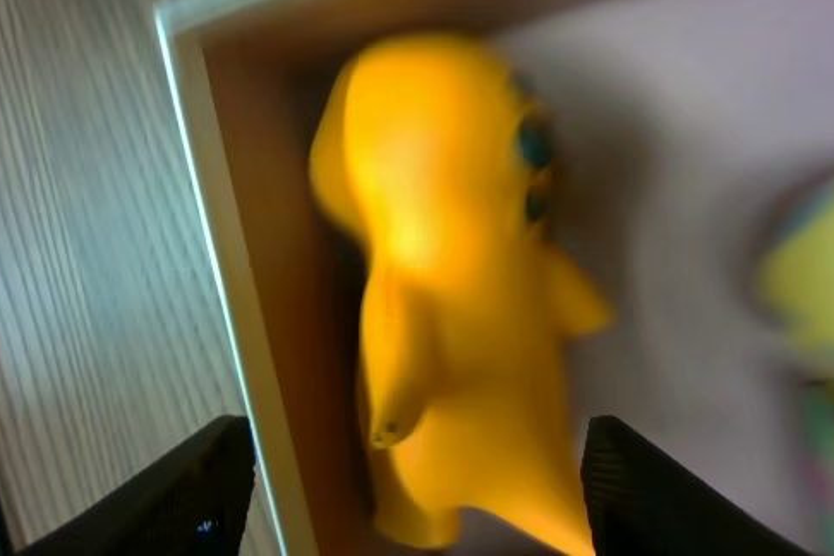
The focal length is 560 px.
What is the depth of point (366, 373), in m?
0.132
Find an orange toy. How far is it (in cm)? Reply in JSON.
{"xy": [431, 153], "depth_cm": 13.0}
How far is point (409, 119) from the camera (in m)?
0.130
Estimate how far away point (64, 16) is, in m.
0.236
